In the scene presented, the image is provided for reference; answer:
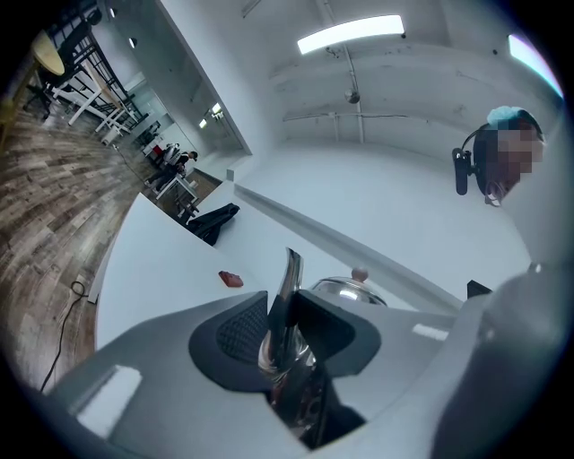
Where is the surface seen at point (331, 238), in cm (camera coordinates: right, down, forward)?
(39.7, 9.5, 112.2)

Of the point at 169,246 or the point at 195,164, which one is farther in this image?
the point at 195,164

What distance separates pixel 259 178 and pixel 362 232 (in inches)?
61.84

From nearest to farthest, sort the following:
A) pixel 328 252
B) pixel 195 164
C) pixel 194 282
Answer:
pixel 194 282 → pixel 328 252 → pixel 195 164

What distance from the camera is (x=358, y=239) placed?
88.9 cm

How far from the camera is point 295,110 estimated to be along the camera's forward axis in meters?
2.039

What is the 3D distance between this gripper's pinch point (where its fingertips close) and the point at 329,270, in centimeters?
97.8

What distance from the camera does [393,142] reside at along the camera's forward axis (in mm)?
1274

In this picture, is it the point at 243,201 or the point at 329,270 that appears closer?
the point at 329,270

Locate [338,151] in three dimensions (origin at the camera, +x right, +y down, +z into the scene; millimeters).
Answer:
(720, -1026, 1614)

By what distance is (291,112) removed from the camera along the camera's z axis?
83.41 inches

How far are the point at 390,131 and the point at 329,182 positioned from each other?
43.34 inches

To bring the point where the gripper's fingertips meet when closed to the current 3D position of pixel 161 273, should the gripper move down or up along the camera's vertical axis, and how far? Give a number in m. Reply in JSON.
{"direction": "down", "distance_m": 0.061}

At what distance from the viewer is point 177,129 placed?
11.844ft

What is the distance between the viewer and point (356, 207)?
3.436ft

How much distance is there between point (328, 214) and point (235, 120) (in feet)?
6.870

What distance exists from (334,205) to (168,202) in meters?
4.018

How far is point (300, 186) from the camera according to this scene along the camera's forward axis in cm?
146.2

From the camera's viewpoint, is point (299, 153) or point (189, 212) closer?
point (189, 212)

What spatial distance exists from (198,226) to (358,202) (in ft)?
5.444

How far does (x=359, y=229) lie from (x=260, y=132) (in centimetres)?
232.5

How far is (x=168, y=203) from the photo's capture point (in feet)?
9.462

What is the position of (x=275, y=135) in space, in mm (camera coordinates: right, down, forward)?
(-180, -1792, 2328)

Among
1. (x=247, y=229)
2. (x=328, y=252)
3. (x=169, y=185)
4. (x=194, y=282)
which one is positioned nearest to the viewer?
(x=194, y=282)

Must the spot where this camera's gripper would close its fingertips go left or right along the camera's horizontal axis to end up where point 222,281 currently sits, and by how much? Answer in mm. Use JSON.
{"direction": "left", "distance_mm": 265}

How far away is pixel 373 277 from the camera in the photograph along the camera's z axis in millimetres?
832

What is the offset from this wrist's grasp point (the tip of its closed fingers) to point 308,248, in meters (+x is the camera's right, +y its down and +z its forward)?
(0.200, 0.129, 1.049)
